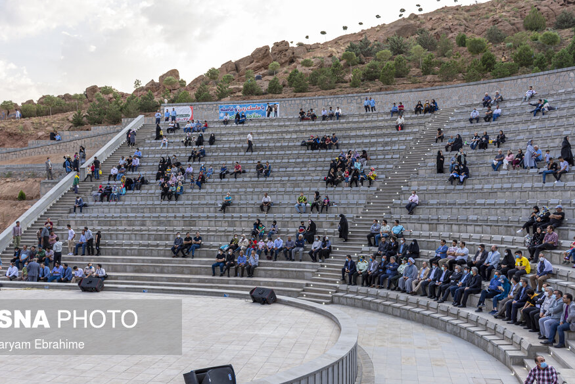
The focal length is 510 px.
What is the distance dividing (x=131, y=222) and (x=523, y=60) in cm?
3278

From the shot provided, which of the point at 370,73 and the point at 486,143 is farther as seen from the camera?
the point at 370,73

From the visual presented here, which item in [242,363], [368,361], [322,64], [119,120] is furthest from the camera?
[322,64]

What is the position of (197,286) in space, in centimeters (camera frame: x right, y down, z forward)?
(-321, 337, 1825)

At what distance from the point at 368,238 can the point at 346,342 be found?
1031 cm

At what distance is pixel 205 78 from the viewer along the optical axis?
2836 inches

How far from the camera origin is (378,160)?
26.4 m

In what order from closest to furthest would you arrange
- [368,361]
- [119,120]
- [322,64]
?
[368,361]
[119,120]
[322,64]

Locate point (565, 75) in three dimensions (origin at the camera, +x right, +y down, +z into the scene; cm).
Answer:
(1492, -626, 2788)

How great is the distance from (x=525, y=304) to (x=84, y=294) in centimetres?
1233

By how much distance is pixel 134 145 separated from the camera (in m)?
33.1

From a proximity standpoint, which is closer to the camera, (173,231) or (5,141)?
(173,231)

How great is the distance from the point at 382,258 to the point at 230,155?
48.5ft

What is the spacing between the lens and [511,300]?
11.9m

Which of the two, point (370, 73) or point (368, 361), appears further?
point (370, 73)

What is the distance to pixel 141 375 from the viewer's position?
26.4ft

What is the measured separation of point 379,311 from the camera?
15354 millimetres

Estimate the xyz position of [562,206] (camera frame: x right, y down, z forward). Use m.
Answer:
(8.54, 0.46, 16.08)

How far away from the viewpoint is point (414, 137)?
92.2 feet

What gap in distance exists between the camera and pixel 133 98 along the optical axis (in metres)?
47.0

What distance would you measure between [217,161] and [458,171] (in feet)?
44.5

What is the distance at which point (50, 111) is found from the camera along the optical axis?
178 ft

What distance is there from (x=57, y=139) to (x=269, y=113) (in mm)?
16981
